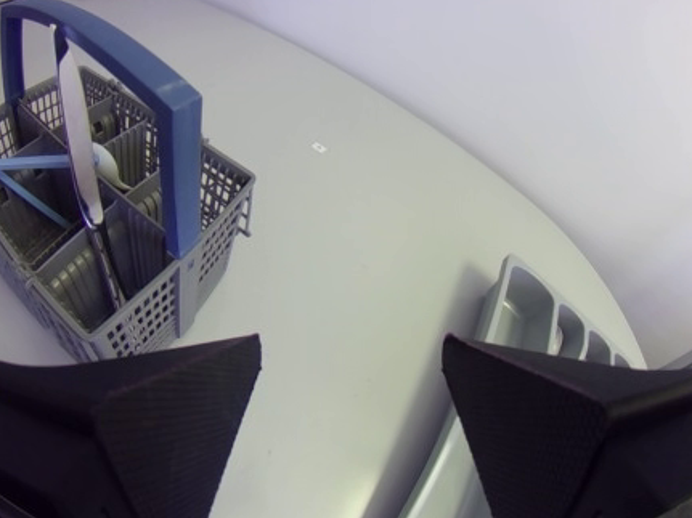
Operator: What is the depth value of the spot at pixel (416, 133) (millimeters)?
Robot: Close to 607 millimeters.
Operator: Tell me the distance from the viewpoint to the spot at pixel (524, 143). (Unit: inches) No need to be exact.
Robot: Around 24 inches.
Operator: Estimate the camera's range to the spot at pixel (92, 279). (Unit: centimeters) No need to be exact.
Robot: I'd say 19 centimeters.
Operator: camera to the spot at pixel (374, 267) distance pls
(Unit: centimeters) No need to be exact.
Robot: It's 39 centimeters away.
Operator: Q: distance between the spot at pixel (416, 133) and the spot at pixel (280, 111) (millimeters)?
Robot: About 248 millimeters apart.
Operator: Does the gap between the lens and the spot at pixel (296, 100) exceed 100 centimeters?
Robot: No.
